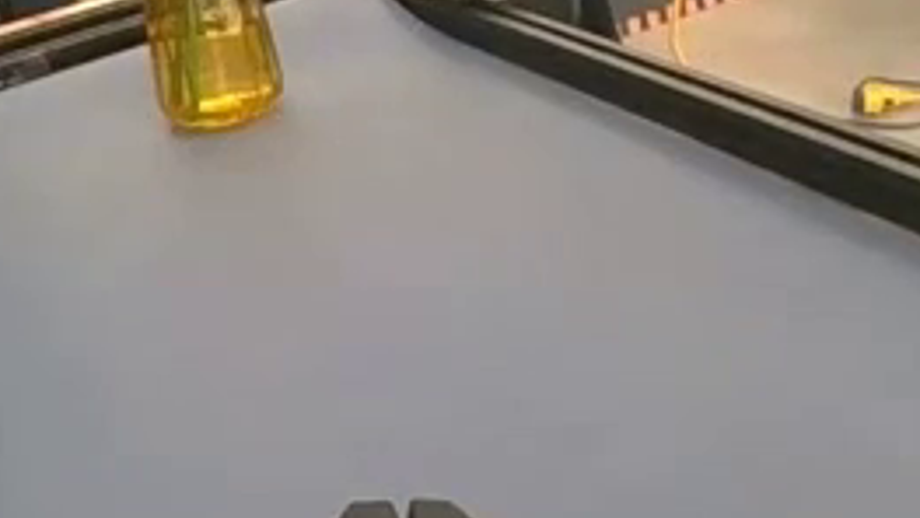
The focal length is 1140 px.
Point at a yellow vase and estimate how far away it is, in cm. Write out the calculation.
Position in the image: (218, 71)
Endpoints: (147, 23), (260, 1)
Apparent span = √((260 − 147)² + (23 − 1)²) = 115 px
True span ≈ 5.8 cm
Distance from the camera = focal length × true span / apparent span = 1140 × 5.8 / 115 = 57.5 cm
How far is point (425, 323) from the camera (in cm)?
39.1
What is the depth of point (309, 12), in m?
0.73
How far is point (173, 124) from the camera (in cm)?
59.8
